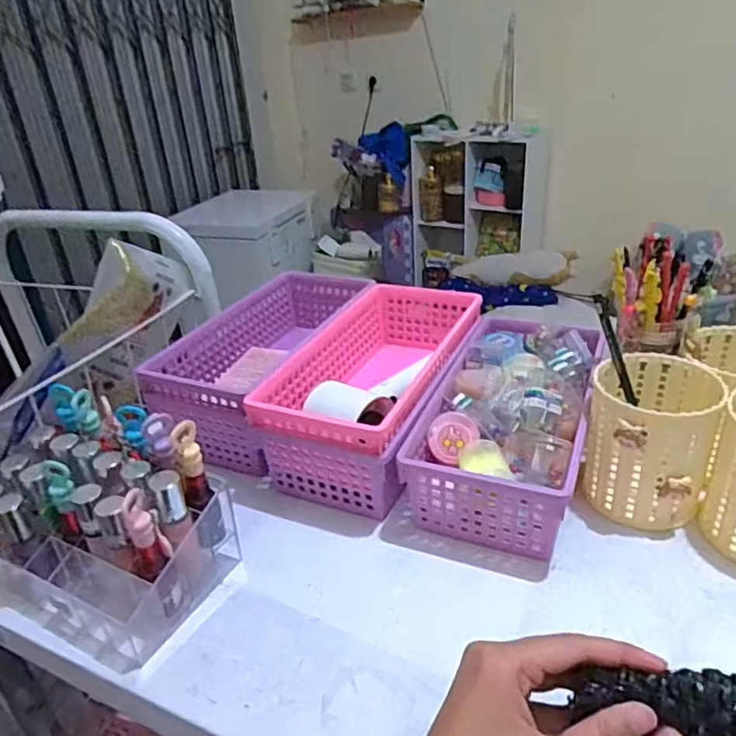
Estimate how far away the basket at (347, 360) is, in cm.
53.7
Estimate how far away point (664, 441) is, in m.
0.40
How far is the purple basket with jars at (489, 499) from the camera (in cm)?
49.9
